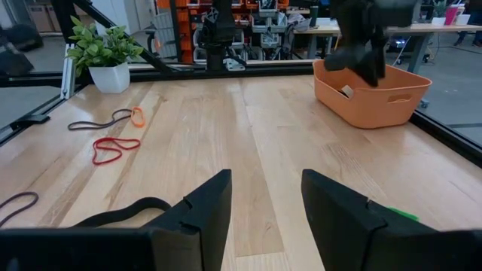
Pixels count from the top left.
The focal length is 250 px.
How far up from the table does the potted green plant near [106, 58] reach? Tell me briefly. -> I'd say 5.7 inches.
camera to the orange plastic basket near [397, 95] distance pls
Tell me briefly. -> It's roughly 15.4 inches from the lens.
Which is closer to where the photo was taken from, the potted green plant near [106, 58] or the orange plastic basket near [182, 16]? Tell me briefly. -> That would be the potted green plant.
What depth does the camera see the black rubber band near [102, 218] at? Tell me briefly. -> It's about 10.1 inches away.
